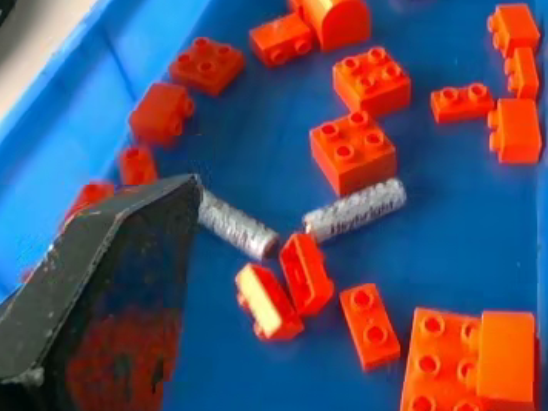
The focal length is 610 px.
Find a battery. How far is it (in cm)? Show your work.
Location: (376, 202)
Endpoints: (306, 231), (403, 190)
Span in the image = sqrt((403 - 306)**2 + (231 - 190)**2) = 105 px
Real span ~ 4.6 cm
Depth = focal length * real span / span in the image = 610 * 4.6 / 105 = 26.7 cm
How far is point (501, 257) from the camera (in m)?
0.251
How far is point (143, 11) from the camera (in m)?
0.303
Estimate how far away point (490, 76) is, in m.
0.317
